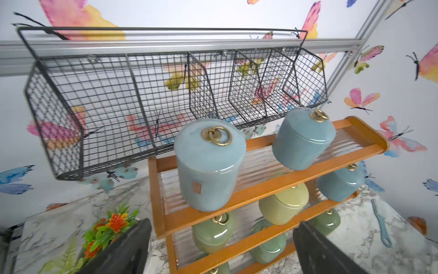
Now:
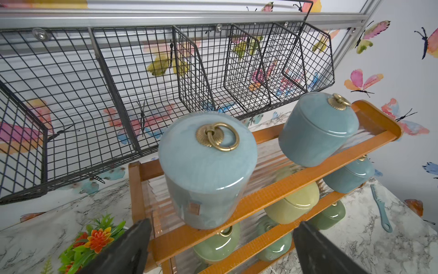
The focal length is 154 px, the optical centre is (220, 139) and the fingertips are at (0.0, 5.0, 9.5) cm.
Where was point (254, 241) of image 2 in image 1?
[250, 237]
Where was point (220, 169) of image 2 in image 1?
[217, 157]
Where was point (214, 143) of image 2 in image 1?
[213, 140]
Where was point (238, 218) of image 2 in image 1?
[233, 205]
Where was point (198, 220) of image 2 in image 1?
[199, 200]
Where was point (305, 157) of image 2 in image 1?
[293, 161]
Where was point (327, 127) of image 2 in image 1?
[309, 136]
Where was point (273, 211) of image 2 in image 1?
[268, 212]
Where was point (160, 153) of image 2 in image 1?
[175, 146]
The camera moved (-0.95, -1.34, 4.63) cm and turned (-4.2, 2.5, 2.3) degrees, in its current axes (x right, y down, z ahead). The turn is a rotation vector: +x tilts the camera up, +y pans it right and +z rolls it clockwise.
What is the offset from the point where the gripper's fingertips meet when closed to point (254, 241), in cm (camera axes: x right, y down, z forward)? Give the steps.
Same point in image 1: (250, 237)
Lens distortion: small
Corrected for the turn = (250, 237) rotated by (4.2, -2.5, -2.3) degrees = (245, 220)
Disparity in y = 220 - 241 = -21 px
Pixels from centre = 220 - 139 = 81 px
Depth = (focal length * move down - pixels from centre * move ahead) / disparity = (154 * (-1.34) - 81 * 4.63) / (-21) = (-206.36 - 375.03) / (-21) = -581.39 / (-21) = 27.7 cm
Right of the camera ~ 6.1 cm
Down from the camera ~ 17.2 cm
Offset = (right, down, depth) - fingertips = (6.1, 17.2, 27.7) - (0.0, 5.0, 9.5) = (6.1, 12.2, 18.2) cm
Would the fingertips close on that exact spot? no
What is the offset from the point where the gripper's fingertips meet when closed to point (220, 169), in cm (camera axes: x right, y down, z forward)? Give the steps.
Same point in image 1: (217, 157)
Lens distortion: small
Corrected for the turn = (217, 157) rotated by (4.2, -2.5, -2.3) degrees = (211, 146)
Disparity in y = 146 - 169 = -23 px
Pixels from centre = 146 - 139 = 7 px
Depth = (focal length * move down - pixels from centre * move ahead) / disparity = (154 * (-1.34) - 7 * 4.63) / (-23) = (-206.36 - 32.41) / (-23) = -238.77 / (-23) = 10.4 cm
Right of the camera = (x - centre x) * depth / focal length = (220 - 220) * 10.4 / 154 = 0.0 cm
Down from the camera = (y - centre y) * depth / focal length = (169 - 139) * 10.4 / 154 = 2.0 cm
Offset = (right, down, depth) - fingertips = (0.0, 2.0, 10.4) - (0.0, 5.0, 9.5) = (0.0, -3.0, 0.9) cm
Would the fingertips close on that exact spot? no
